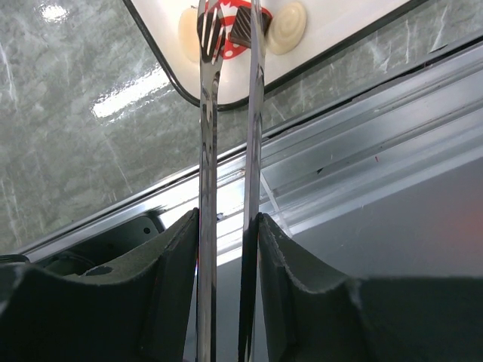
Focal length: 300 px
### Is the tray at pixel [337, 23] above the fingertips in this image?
Yes.

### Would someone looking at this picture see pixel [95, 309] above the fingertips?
No.

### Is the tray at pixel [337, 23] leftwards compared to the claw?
no

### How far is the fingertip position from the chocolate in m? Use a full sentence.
The gap from the gripper tips to the chocolate is around 0.156 m.

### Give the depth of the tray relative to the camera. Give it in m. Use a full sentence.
The tray lies at roughly 0.229 m from the camera.

